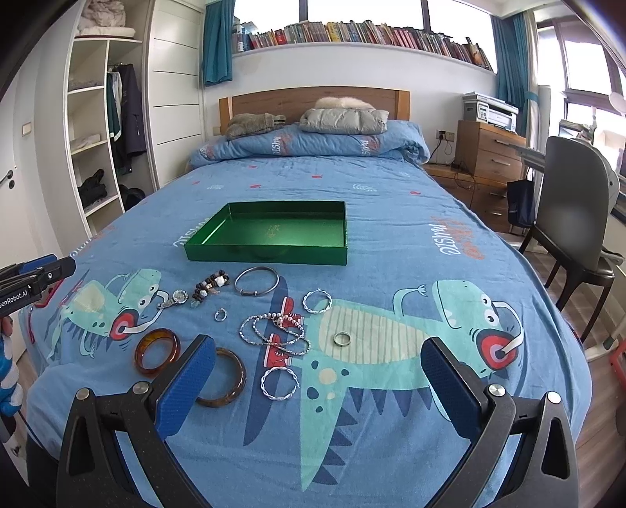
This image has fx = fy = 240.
depth of the spot at (450, 165):
164 cm
measured depth of the spot at (468, 315):
29 cm
nearest to cam (the spot at (348, 351)|the spot at (333, 68)):
the spot at (348, 351)
the spot at (367, 237) camera distance:
48 cm
camera distance the spot at (368, 285) minus the spot at (322, 329):
6 cm
